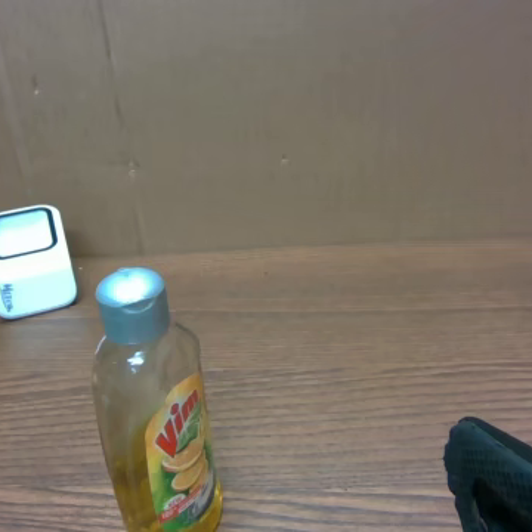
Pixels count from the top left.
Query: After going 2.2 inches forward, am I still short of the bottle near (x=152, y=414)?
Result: Yep
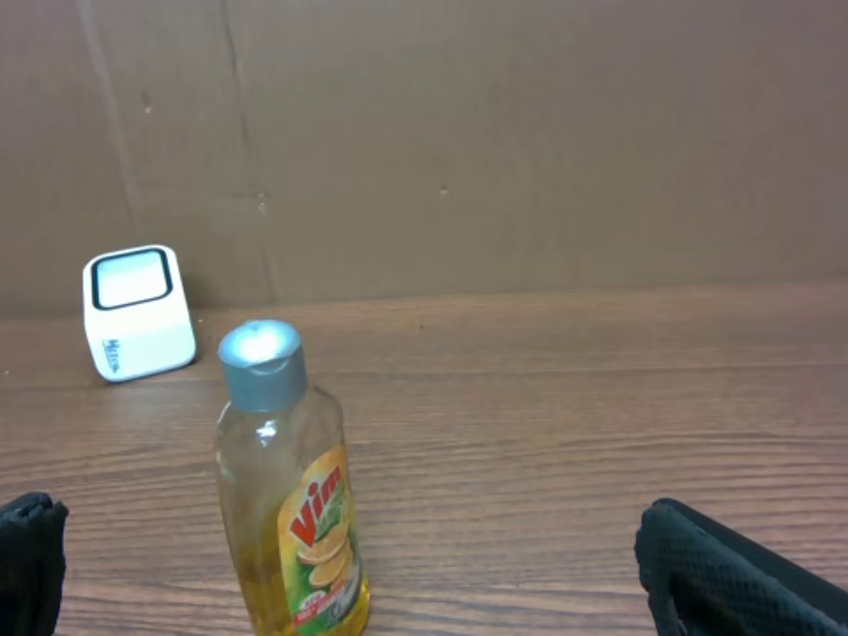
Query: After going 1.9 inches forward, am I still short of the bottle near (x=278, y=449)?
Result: Yep
